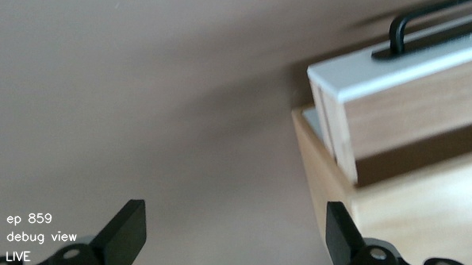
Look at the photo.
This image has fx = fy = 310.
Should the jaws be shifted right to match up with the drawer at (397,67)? Yes.
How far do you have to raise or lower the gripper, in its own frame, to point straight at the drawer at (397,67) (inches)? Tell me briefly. Shift 2.9 in up to line up.
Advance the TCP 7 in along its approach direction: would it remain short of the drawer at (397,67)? No.
